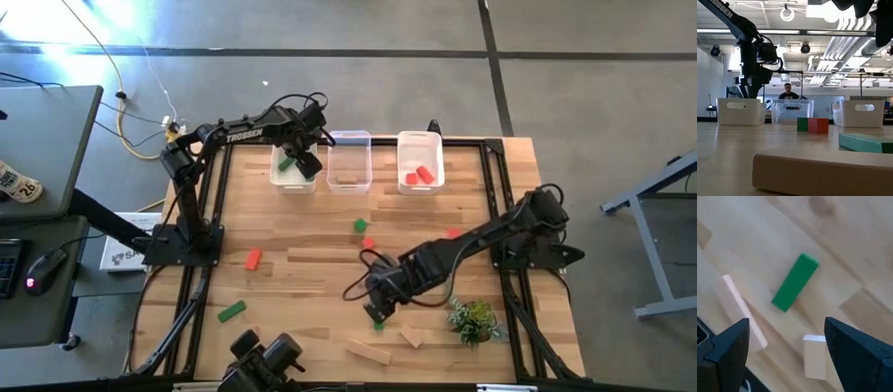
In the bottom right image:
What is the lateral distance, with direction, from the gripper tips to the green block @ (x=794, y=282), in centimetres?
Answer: right: 1.7
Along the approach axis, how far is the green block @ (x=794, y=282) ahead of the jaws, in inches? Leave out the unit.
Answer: 4.4
